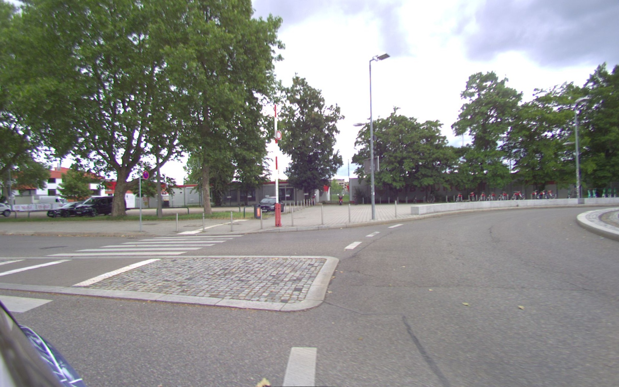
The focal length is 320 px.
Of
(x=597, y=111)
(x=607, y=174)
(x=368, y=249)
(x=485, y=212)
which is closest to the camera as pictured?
(x=368, y=249)

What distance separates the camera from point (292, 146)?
39506 mm

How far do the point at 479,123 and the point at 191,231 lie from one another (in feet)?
112

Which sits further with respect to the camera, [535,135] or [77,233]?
[535,135]

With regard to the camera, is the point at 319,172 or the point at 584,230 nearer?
the point at 584,230

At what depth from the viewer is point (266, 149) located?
24.2 m

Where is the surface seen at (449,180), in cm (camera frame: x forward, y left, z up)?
(3712, -1670, 130)

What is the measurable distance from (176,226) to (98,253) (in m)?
9.00

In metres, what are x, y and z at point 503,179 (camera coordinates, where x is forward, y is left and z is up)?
(36.87, -22.82, 1.40)

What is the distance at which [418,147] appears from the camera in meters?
36.4

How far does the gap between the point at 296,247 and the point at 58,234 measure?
13.9 meters

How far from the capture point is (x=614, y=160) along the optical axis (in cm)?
3319

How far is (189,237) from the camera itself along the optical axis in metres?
15.0

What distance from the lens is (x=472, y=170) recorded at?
3766 centimetres

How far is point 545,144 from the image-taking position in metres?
37.3

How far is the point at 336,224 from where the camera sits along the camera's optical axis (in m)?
17.2

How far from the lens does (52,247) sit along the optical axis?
13.2 metres

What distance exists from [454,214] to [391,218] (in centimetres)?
485

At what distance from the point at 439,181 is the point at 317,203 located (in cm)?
1630

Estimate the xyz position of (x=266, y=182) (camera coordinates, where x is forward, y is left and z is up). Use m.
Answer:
(44.10, 5.25, 1.36)

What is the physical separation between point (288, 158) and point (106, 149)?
25.5 m

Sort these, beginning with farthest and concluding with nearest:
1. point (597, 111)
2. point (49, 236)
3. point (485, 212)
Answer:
1. point (597, 111)
2. point (485, 212)
3. point (49, 236)
